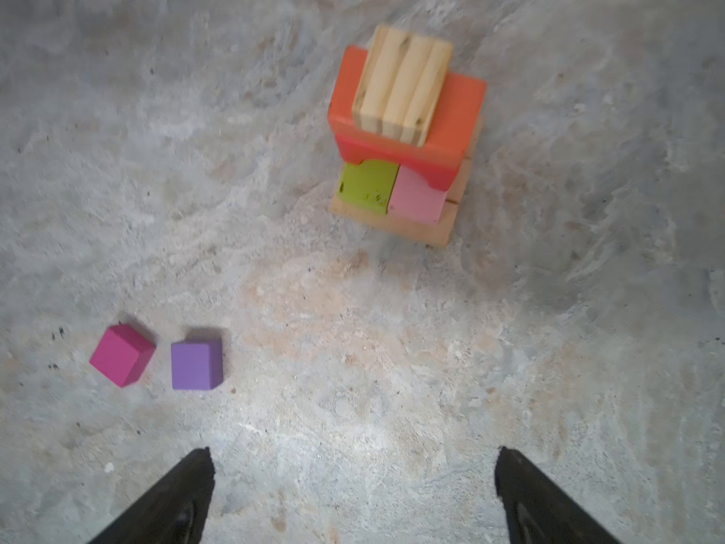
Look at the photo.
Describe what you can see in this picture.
Colourful blocks, some stacked and two lying apart, sit on a mottled grey surface, with two dark gripper fingers at the bottom edge.
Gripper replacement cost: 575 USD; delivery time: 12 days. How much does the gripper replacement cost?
The gripper replacement costs 575 USD.
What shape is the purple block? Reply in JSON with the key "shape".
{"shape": "cube"}
Hey, which is nearer the camera, the tower at column 403, row 136 or the point at column 311, row 133?
the tower at column 403, row 136
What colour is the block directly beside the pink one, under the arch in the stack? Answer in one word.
Green
